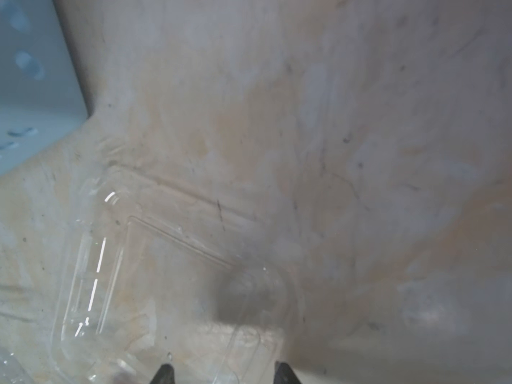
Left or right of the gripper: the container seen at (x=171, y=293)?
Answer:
Left.
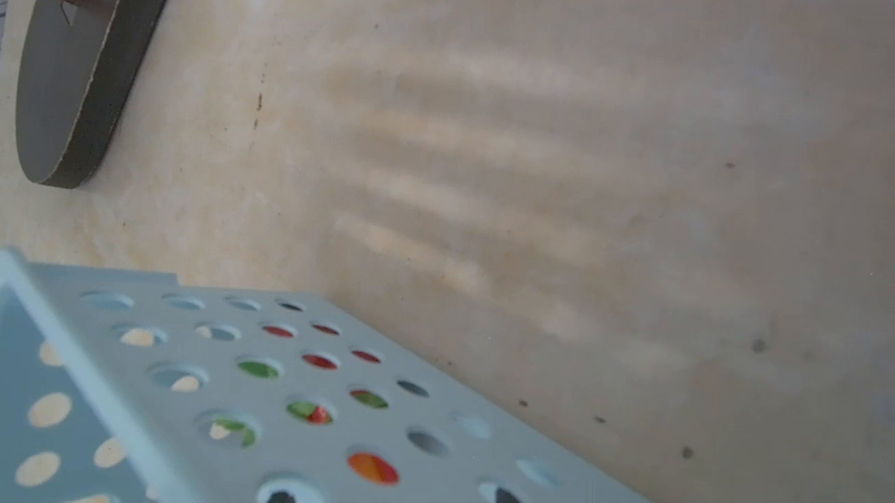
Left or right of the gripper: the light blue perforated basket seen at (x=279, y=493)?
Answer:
Left.
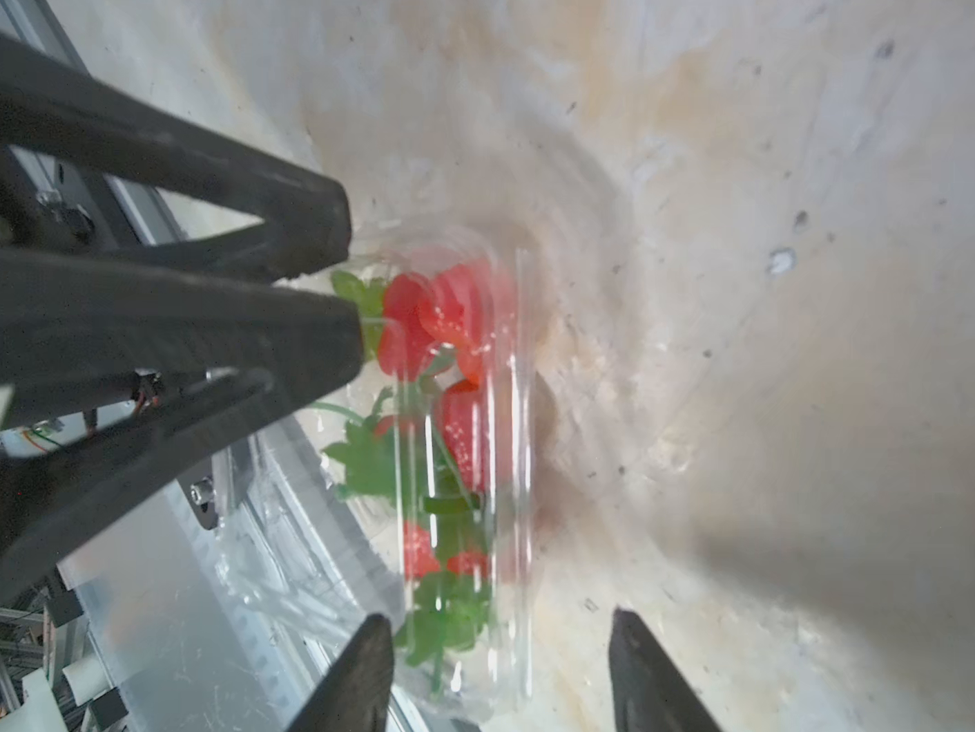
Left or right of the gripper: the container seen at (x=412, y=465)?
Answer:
Left.
